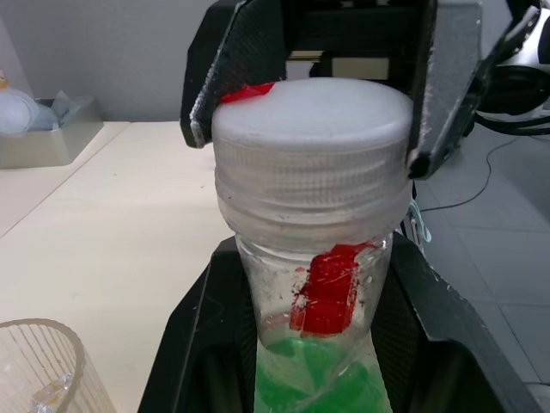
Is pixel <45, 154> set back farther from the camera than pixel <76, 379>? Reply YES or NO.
YES

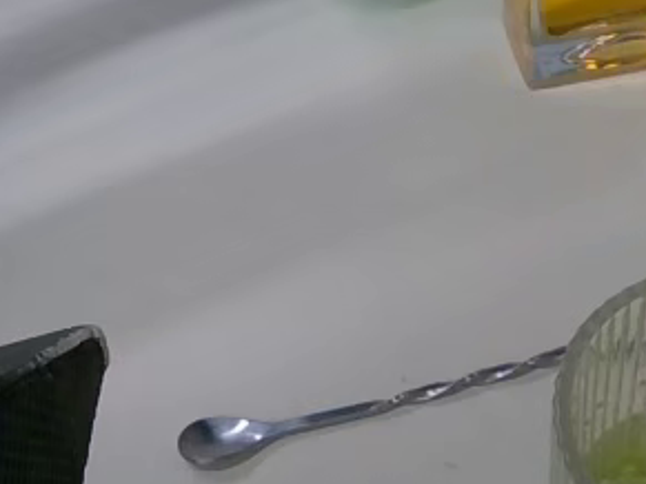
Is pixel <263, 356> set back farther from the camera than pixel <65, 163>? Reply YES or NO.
NO

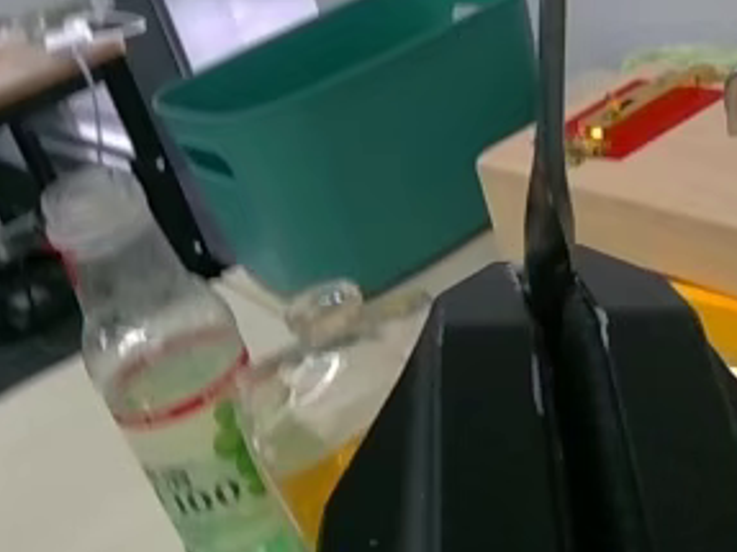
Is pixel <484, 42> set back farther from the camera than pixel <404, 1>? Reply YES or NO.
NO

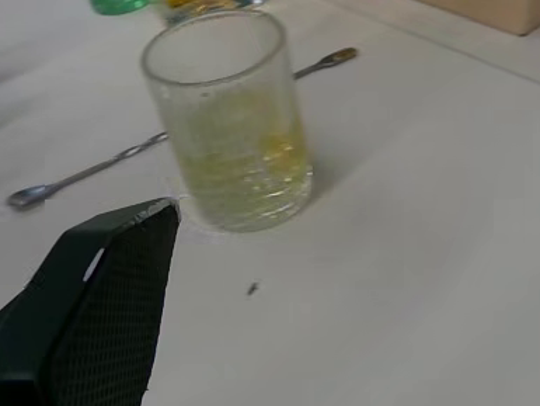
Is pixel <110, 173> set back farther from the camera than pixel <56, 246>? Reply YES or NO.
YES

